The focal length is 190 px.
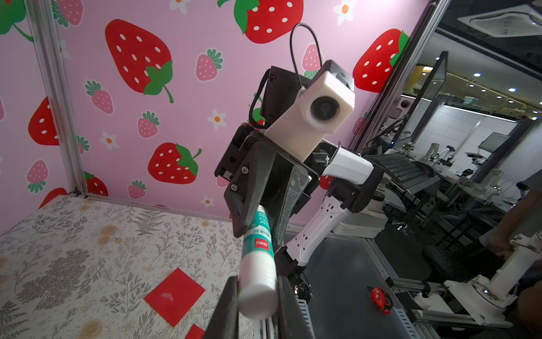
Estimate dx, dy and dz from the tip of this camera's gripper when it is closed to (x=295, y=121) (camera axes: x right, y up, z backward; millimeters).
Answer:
(30, 99, -86)

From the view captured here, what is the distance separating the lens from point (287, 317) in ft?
0.22

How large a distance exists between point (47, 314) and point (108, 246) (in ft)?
0.56

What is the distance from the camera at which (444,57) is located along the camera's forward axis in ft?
1.42

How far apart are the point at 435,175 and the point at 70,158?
140.0 centimetres

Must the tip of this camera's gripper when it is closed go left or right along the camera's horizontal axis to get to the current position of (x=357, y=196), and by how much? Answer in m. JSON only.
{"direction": "right", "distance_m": 0.214}

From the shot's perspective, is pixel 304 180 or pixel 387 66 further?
pixel 387 66

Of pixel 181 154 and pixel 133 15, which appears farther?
pixel 181 154

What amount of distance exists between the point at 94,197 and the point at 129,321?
489mm

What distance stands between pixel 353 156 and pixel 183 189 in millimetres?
620

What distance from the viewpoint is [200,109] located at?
608mm

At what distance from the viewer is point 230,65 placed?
1.821 ft

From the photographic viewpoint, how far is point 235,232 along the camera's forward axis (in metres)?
0.14

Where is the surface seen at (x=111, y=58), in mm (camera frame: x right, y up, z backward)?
(-429, 310, -533)

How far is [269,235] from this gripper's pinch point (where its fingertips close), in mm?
35

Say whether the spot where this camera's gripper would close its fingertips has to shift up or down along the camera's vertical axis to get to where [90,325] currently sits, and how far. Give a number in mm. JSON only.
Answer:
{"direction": "down", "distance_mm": 254}

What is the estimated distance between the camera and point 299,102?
0.17 metres

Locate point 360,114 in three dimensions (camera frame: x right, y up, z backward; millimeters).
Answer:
(331, 199, -651)

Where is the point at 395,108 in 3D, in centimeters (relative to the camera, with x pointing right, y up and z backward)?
(43.2, 20.8, -62.0)

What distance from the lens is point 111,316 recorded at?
0.43 meters

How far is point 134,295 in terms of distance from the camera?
477 millimetres

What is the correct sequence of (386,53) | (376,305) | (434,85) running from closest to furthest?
(434,85) → (386,53) → (376,305)

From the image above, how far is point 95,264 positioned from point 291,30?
0.80 m

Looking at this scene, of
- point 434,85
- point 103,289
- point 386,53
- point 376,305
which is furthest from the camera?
point 376,305

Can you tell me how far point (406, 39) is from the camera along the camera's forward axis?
55.8cm

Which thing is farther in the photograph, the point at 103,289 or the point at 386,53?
the point at 386,53

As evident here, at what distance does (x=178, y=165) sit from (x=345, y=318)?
2.363 feet
